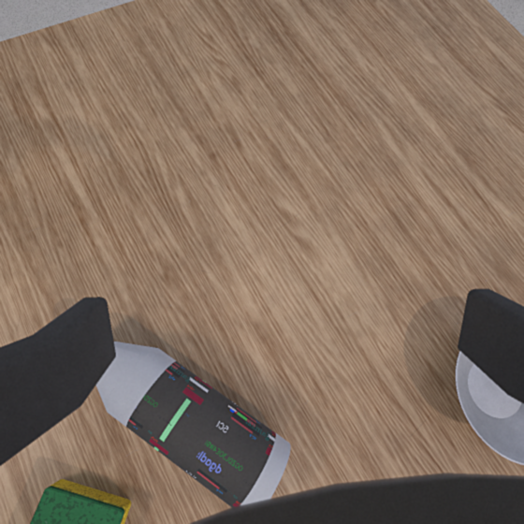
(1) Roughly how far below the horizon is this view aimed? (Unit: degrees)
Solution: 71
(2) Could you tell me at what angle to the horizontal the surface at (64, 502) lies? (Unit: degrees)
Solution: 0
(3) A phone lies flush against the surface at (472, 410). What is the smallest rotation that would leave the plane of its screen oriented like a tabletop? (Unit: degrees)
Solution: 44
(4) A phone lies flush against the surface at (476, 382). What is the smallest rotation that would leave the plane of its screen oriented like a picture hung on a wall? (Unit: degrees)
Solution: 90
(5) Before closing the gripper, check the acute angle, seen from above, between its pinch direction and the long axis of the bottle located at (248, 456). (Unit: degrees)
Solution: 35
